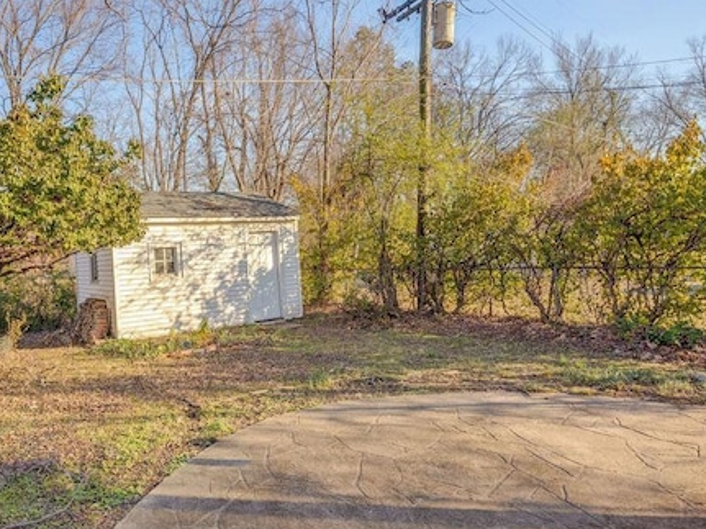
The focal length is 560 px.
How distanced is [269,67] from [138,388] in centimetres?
1301

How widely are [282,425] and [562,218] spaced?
5966 millimetres

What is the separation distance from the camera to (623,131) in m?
22.5

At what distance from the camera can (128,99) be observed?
1813cm

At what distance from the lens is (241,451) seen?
3.98 meters

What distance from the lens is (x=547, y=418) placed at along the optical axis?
4.71 meters

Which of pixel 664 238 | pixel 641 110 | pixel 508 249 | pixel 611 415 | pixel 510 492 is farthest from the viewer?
pixel 641 110

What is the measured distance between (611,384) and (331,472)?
3.41 m

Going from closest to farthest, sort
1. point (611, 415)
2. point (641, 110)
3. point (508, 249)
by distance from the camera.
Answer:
point (611, 415) < point (508, 249) < point (641, 110)

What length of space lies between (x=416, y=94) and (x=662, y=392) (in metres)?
8.24

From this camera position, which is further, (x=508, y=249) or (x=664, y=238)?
(x=508, y=249)

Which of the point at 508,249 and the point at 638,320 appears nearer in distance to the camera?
the point at 638,320

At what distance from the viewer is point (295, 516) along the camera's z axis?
3.02m

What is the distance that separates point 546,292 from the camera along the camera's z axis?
929 cm

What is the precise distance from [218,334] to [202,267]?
171cm

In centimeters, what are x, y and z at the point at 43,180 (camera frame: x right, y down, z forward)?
(-319, -86, 548)

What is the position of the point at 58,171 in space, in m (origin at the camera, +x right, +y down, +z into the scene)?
(-3.14, -0.99, 5.67)

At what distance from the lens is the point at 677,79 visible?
2301cm

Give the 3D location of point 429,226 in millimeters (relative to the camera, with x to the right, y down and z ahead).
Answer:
(1404, -711, 10703)

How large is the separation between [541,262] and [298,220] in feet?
17.8

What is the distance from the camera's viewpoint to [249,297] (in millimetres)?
11470

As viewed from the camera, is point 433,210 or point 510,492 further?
point 433,210

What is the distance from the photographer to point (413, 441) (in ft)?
13.7
